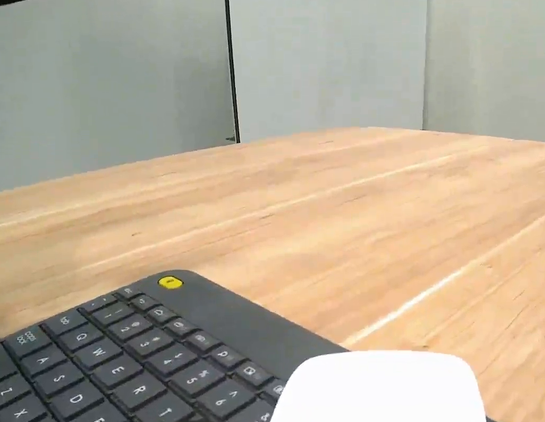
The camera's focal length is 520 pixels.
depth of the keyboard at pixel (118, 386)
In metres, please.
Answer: About 0.19 m.
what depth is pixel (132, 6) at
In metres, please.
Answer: About 2.00 m.
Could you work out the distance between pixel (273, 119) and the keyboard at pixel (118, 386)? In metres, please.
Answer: About 2.08 m.
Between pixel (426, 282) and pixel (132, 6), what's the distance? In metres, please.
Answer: About 1.98 m.
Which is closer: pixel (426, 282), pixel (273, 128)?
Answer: Pixel (426, 282).
